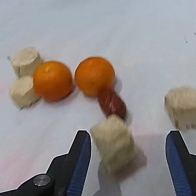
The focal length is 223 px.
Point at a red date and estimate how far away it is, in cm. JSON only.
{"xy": [111, 102], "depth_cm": 15.2}
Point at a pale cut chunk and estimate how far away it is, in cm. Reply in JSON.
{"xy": [114, 142], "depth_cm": 12.0}
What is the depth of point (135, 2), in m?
0.27
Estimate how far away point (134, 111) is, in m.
0.16
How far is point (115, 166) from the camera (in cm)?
12.5
